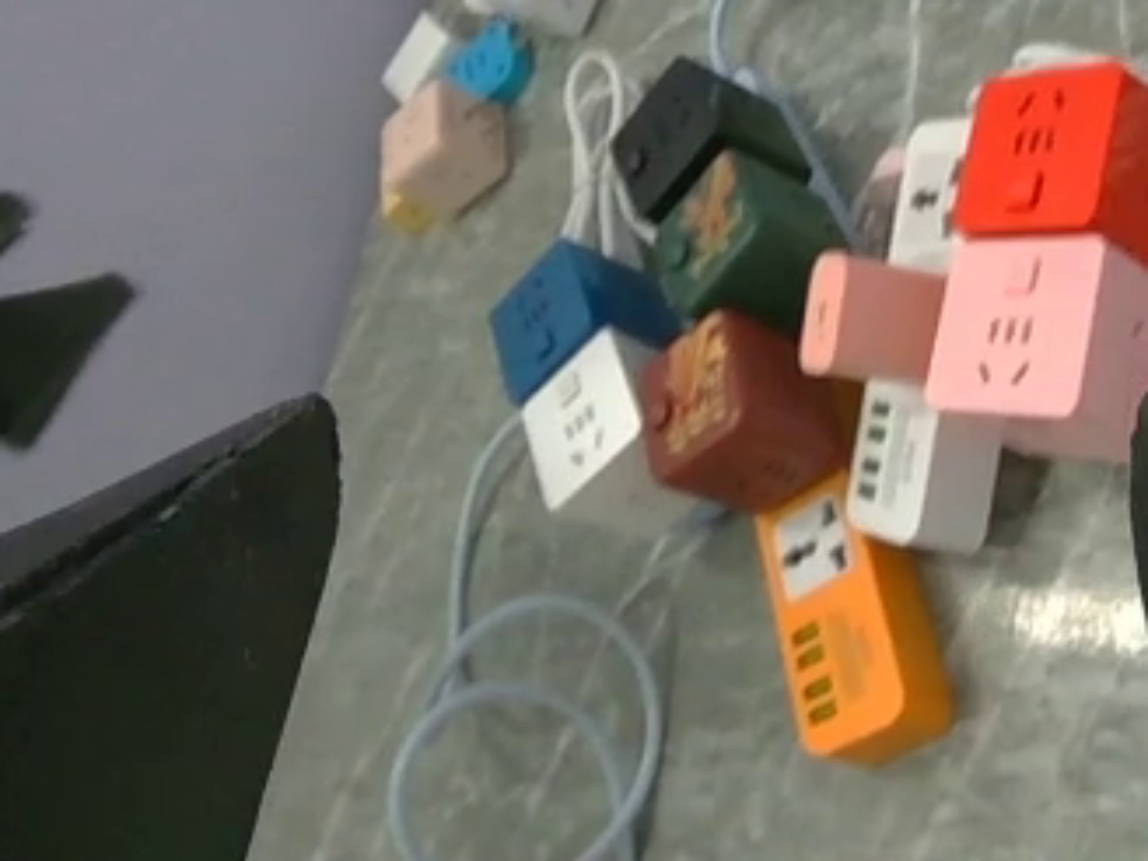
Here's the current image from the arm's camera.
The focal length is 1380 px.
Q: How much jaw opening does the orange strip require? Answer in cm.
A: 6 centimetres.
Q: Length of the orange strip? Answer in cm.
A: 11 centimetres.
Q: How far apart, point to point, are the pink cube at 1062,330 and the red cube at 1083,159? Answer in cm.
A: 6 centimetres.
Q: Distance of the small salmon plug from the lens? Answer in cm.
A: 48 centimetres.
Q: Measure how far the small salmon plug at 873,313 and the white strip socket at 932,463 are from each other. Answer in cm.
A: 6 centimetres.
Q: From the camera, how far is the red cube at 1083,159? Answer in cm.
A: 44 centimetres.
Q: Checking: how far is the white strip socket from my camera right now? Answer in cm.
A: 49 centimetres.
